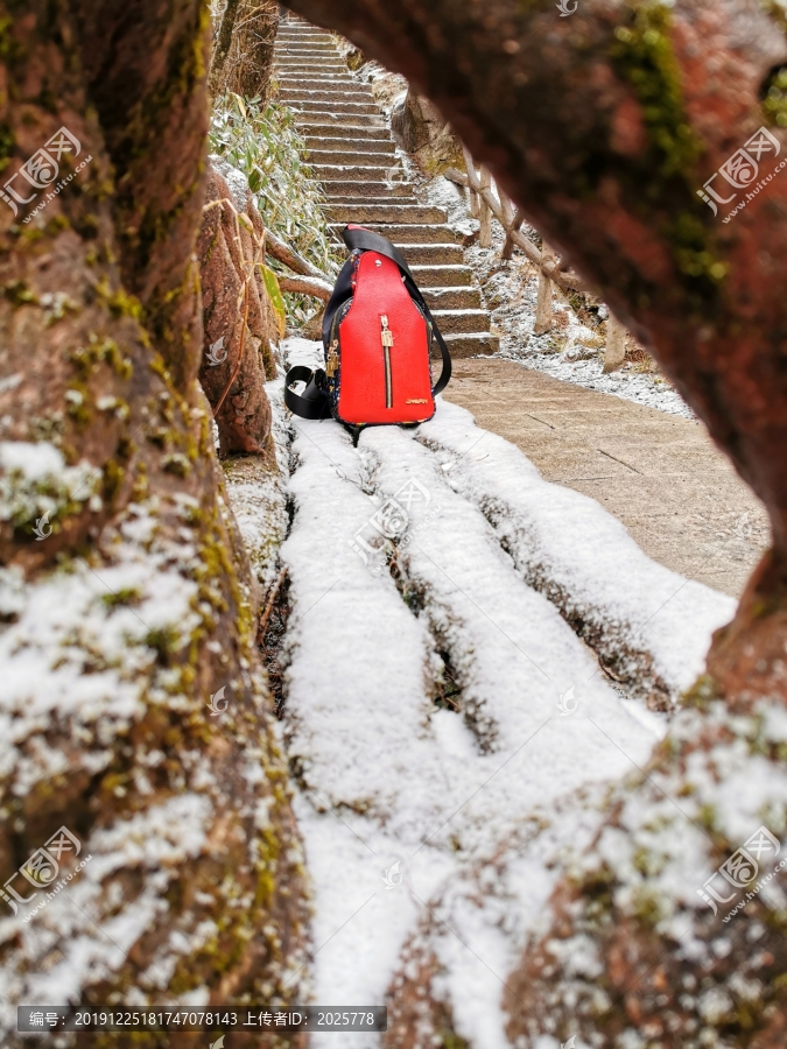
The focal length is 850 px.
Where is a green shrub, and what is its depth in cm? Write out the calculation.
Pixel: (276, 183)
Edge pixels: (237, 94), (318, 304)
Size in the image = sqrt((318 - 237)^2 + (304 - 94)^2) = 225 px
Actual size ≈ 124.1 cm
Distance from the camera = focal length * actual size / size in the image = 850 * 124.1 / 225 = 468.8 cm
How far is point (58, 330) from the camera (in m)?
1.066
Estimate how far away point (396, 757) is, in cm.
135.7
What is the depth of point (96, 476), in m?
1.073
